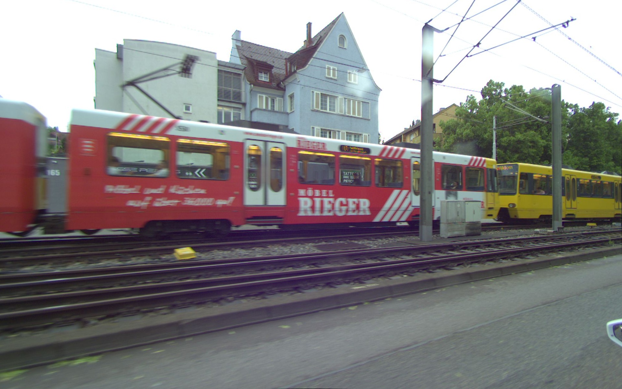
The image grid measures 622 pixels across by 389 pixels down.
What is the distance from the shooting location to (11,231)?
7.60 m

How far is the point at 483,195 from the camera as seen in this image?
1603 cm

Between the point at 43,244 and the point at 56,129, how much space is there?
2763mm

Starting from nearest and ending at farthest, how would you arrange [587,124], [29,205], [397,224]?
[29,205] → [397,224] → [587,124]

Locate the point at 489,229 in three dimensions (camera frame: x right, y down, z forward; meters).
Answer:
(8.14, 1.47, 14.69)

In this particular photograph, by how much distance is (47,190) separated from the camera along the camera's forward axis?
764 centimetres

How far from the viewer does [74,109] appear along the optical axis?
328 inches

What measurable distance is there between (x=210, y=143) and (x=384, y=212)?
284 inches

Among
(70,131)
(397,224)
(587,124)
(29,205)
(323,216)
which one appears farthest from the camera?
(587,124)

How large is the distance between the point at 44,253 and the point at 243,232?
5094 mm

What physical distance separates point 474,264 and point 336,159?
905 cm

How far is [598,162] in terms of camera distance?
4900cm

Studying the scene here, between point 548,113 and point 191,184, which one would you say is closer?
point 191,184

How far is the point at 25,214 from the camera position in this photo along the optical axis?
7.47 meters

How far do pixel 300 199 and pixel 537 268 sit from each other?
6.79 m

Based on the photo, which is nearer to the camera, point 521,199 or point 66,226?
point 66,226

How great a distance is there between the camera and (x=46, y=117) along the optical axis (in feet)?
25.2

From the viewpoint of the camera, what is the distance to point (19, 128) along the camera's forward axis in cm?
915

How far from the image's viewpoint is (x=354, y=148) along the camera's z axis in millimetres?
12223

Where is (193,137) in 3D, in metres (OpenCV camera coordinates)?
(-3.49, -1.66, 9.30)

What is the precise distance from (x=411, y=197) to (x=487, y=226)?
18.2 feet

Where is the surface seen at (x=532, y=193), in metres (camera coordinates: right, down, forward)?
(12.58, -0.19, 18.31)

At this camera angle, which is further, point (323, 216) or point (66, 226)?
point (323, 216)
